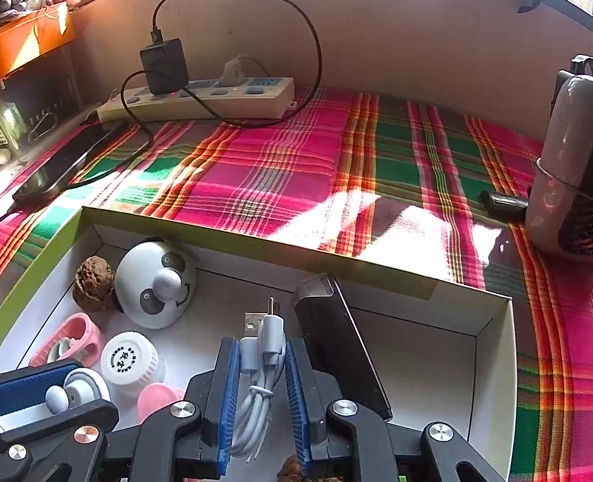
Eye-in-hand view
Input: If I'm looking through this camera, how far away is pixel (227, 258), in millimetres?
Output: around 155 millimetres
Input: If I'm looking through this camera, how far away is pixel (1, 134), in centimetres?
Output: around 30.9 centimetres
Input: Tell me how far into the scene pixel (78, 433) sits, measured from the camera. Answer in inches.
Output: around 2.1 inches
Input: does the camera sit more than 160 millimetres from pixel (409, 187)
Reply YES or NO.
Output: YES
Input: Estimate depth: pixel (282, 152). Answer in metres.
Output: around 0.257 metres
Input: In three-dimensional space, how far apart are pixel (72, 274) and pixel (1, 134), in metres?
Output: around 0.397 metres
